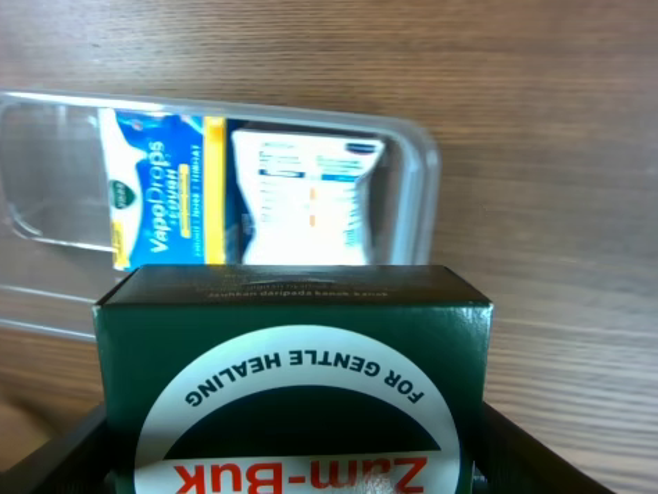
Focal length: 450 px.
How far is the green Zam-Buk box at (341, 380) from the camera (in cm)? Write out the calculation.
Real size ≈ 6.2 cm
Edges: (103, 380), (483, 380)
Size in the image = 483 - 103 = 380 px
Distance = focal length * real size / size in the image = 450 * 6.2 / 380 = 7.3 cm
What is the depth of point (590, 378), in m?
0.31
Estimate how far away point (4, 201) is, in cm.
34.4
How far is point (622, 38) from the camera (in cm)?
24.0
